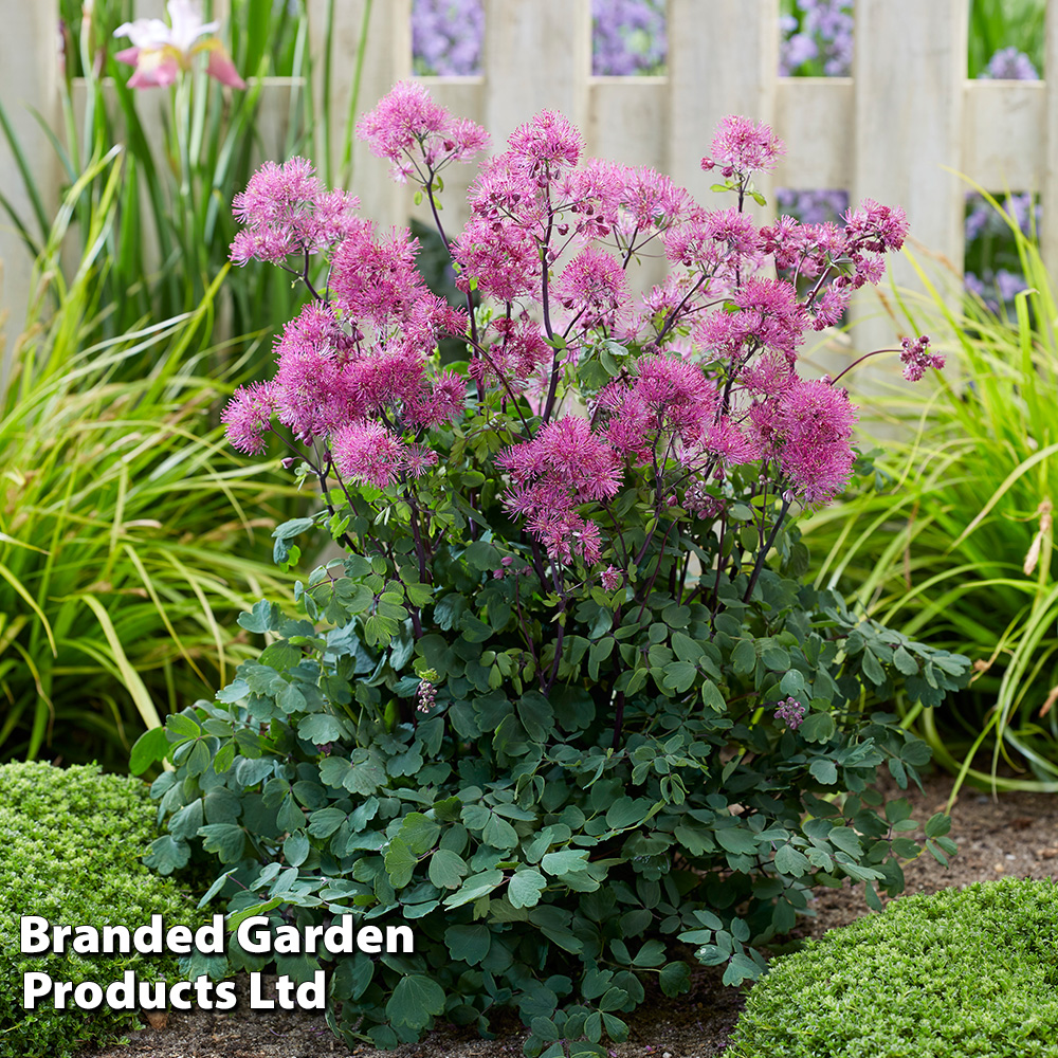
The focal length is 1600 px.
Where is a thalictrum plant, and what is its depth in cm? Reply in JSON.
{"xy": [548, 595], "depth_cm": 103.3}
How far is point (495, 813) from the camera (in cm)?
99.3
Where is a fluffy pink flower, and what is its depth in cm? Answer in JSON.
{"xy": [561, 486], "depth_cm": 96.6}
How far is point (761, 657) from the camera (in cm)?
106.8
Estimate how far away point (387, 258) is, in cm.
99.3
